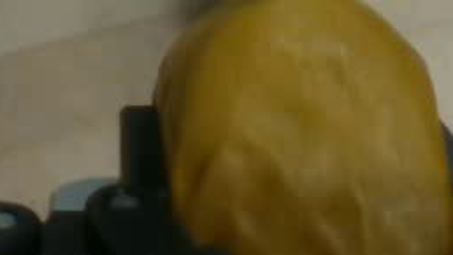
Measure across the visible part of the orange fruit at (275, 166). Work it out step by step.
Real size ≈ 3.9 cm
Opposite edges: (169, 183), (444, 141)
Size in the image = √((444 - 169)² + (183 - 141)²) = 278 px
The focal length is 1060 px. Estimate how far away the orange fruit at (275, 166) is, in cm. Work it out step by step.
Depth = focal length × real size / size in the image = 1060 × 3.9 / 278 = 14.9 cm
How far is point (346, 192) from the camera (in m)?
0.137
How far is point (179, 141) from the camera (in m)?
0.148
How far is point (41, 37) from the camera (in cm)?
27.2
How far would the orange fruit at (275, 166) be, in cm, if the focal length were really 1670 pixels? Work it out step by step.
Depth = focal length × real size / size in the image = 1670 × 3.9 / 278 = 23.4 cm
